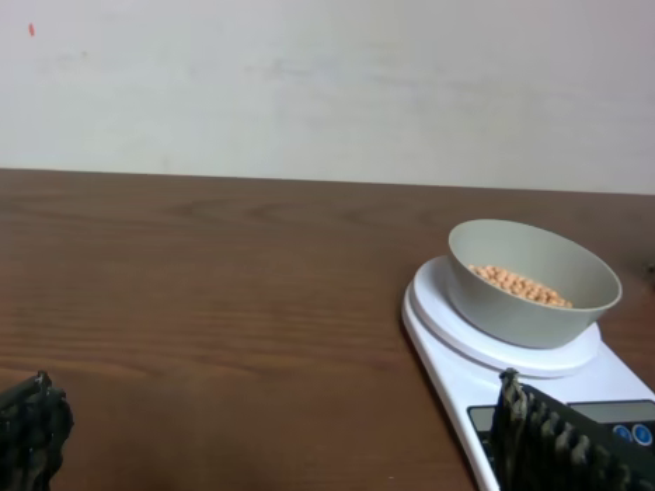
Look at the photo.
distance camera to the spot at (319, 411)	30.2 cm
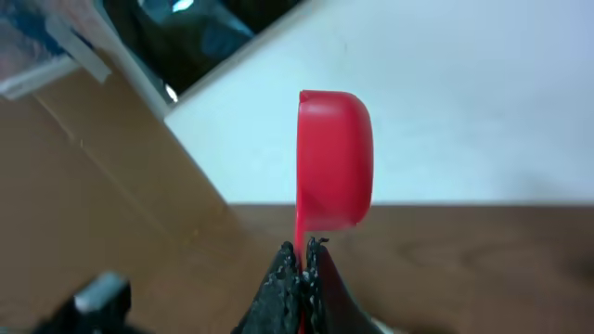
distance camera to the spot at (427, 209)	51.1 cm
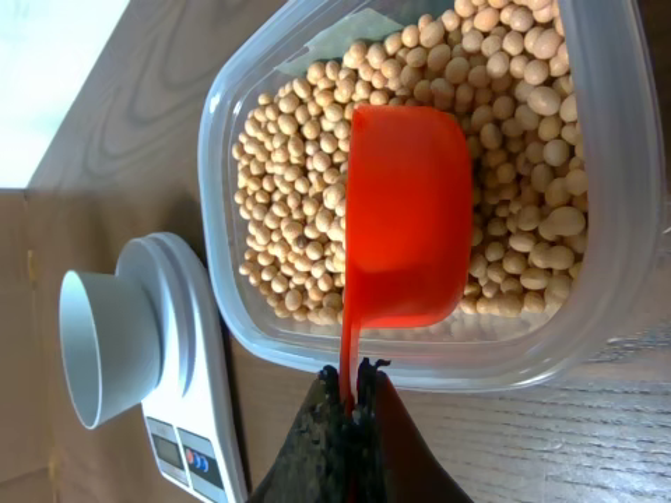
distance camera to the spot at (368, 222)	10.3 cm
